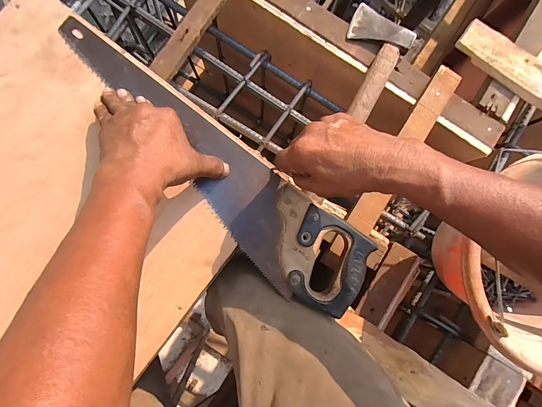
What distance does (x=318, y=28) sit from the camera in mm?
480

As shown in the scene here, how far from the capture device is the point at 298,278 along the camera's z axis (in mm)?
393

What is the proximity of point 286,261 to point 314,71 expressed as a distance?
36.5cm

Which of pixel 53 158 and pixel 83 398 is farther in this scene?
pixel 53 158

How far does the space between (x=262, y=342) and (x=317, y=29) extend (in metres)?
0.458

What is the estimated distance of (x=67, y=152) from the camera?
0.388 m

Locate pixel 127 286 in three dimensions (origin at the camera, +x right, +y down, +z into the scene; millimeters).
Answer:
(-96, 55, 207)

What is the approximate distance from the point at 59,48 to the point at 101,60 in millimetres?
53

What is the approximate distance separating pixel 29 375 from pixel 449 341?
553 millimetres

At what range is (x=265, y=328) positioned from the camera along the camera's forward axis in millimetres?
383

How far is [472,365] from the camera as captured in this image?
46.7 cm

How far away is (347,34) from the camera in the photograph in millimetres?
481

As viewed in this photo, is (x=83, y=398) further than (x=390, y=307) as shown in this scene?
No

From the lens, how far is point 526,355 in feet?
1.138

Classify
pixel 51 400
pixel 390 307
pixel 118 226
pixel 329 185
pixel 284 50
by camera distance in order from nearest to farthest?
pixel 51 400, pixel 118 226, pixel 329 185, pixel 390 307, pixel 284 50

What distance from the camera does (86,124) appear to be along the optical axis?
1.279 feet

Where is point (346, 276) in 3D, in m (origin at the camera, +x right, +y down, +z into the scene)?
(0.097, 0.093, 0.397)

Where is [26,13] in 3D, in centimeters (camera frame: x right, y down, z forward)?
(-30.0, -23.3, 38.1)

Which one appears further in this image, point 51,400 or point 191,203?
point 191,203

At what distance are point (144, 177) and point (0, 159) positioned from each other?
9.64 inches

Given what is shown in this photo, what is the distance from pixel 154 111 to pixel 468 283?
38.9cm

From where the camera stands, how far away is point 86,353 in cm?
16.6

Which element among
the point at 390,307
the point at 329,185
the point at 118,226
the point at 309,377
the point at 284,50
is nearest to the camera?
the point at 118,226
